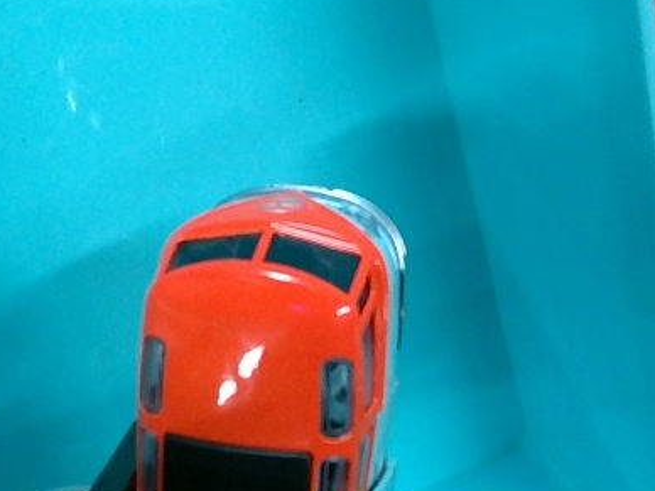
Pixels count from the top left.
the spot at (584, 97) minus the bus at (257, 395) depth = 63 millimetres
distance to the spot at (346, 130) minus distance to the spot at (321, 380) = 124 millimetres
viewer distance to the spot at (227, 471) = 115 millimetres
the spot at (628, 436) depth estimate = 222 millimetres
greater camera distance (the spot at (58, 140), the spot at (422, 265)) = the spot at (422, 265)
3D distance between the spot at (58, 140) and the bus at (257, 395) = 141 millimetres
distance the spot at (628, 436) to the spot at (346, 130) = 142 millimetres
real distance the spot at (321, 380) to the spot at (584, 97) = 113 millimetres
